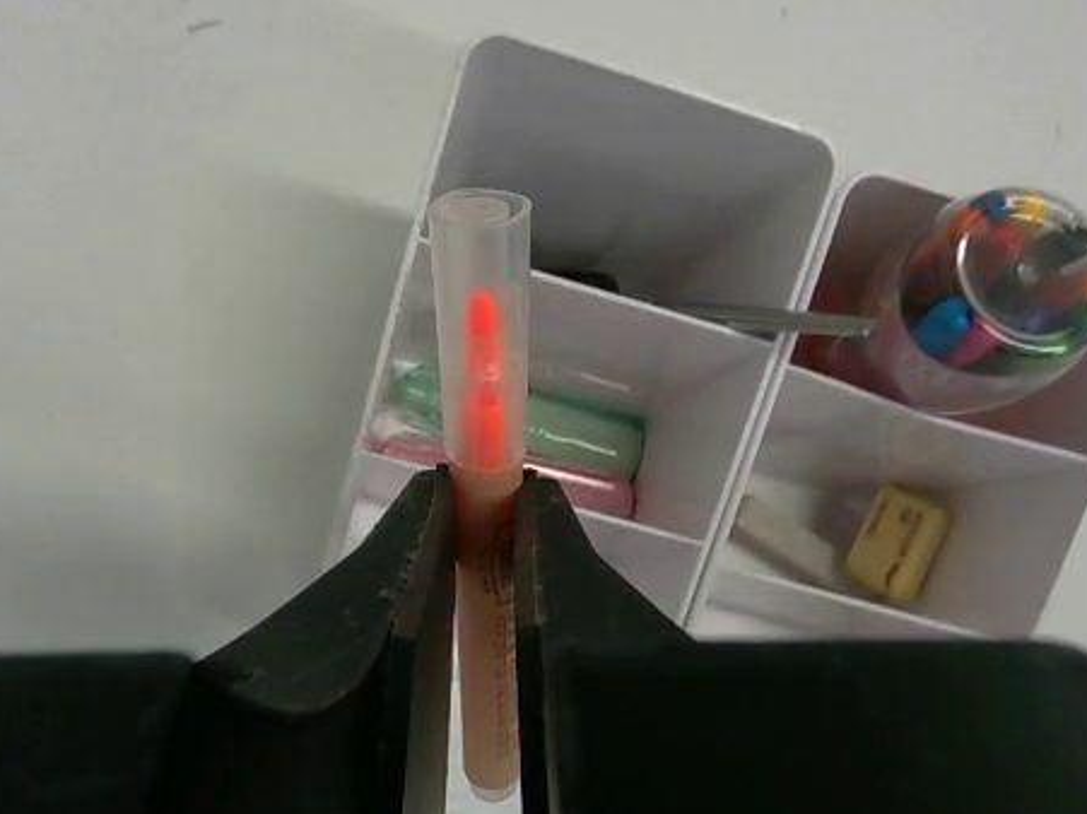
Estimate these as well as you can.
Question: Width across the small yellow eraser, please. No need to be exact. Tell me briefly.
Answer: Roughly 1 inch.

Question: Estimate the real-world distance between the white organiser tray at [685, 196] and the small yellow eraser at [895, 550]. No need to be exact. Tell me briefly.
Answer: Straight line: 5 inches.

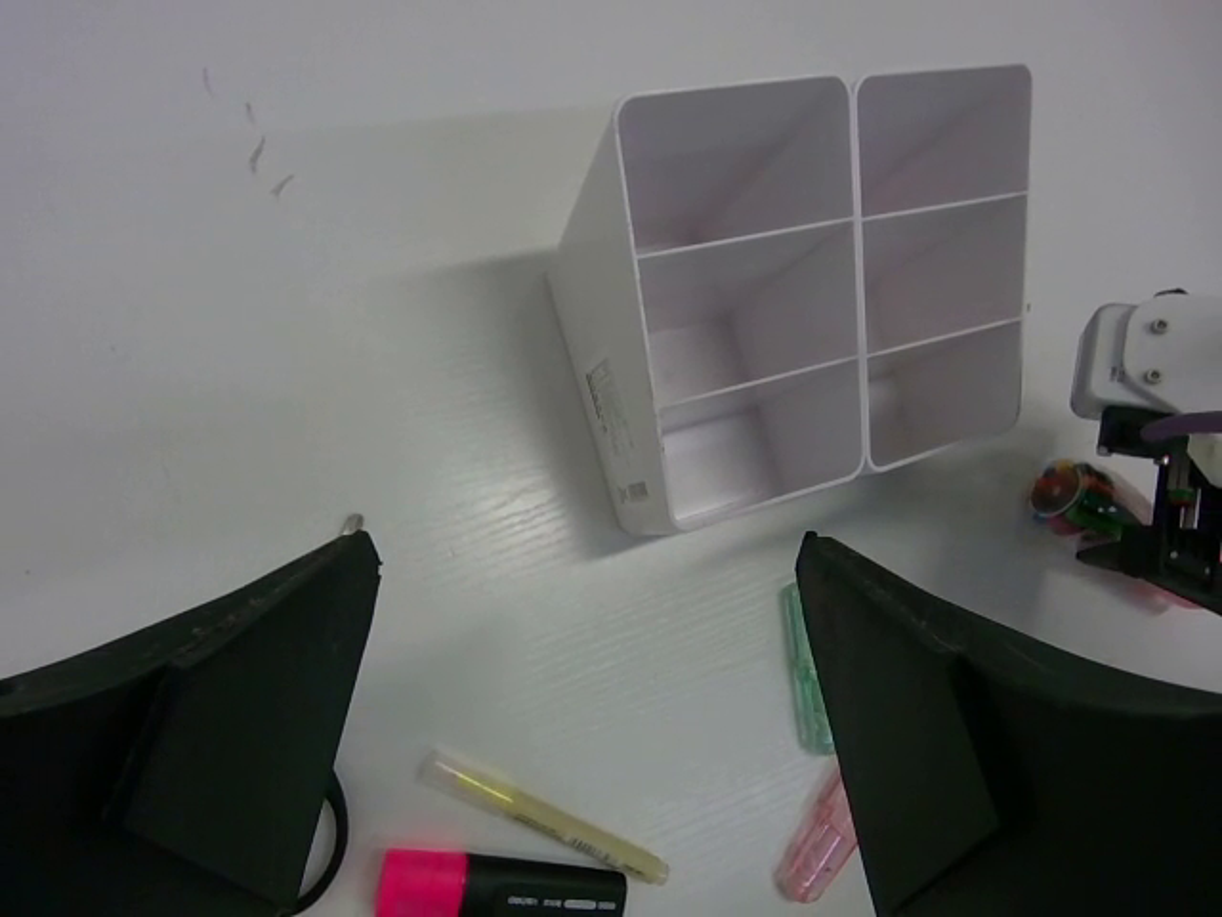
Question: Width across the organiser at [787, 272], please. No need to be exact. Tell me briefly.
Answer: Roughly 8 inches.

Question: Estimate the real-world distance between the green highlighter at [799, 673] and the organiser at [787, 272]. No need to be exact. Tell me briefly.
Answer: Straight line: 8 inches.

